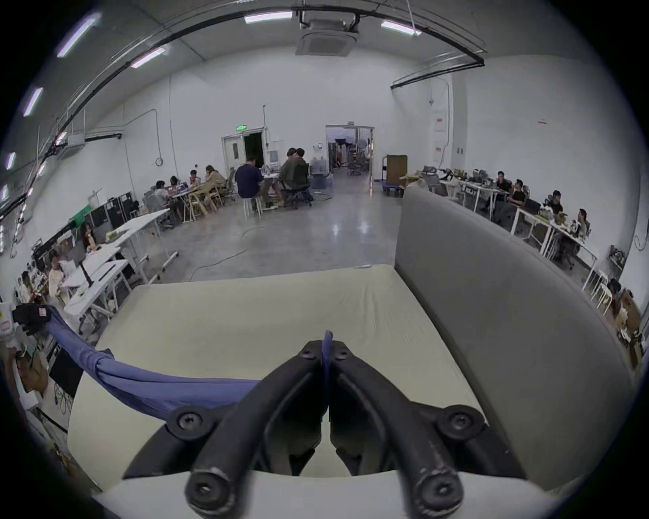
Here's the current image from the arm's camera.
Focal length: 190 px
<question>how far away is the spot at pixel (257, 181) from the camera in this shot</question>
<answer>About 3.170 meters</answer>
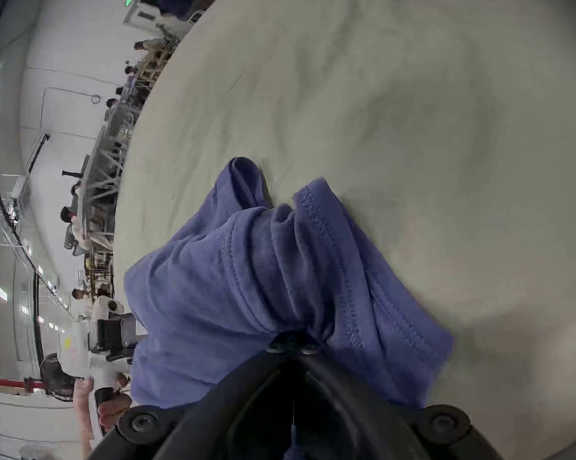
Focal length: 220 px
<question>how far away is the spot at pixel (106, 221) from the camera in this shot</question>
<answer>About 1.903 meters</answer>
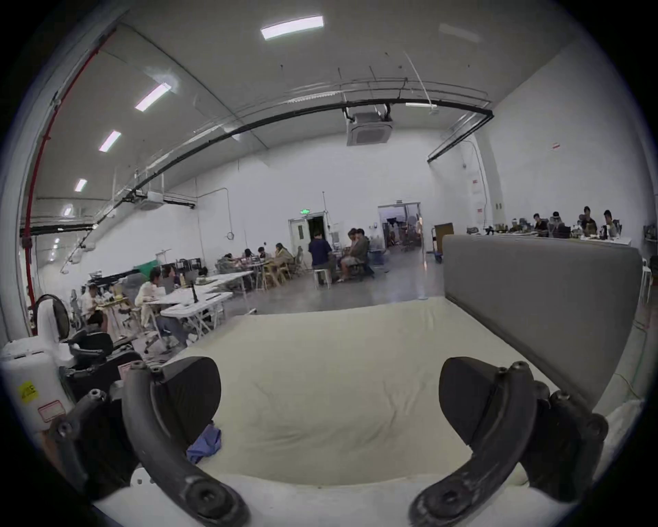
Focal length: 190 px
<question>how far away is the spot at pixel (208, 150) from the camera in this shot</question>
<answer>About 5.650 meters</answer>
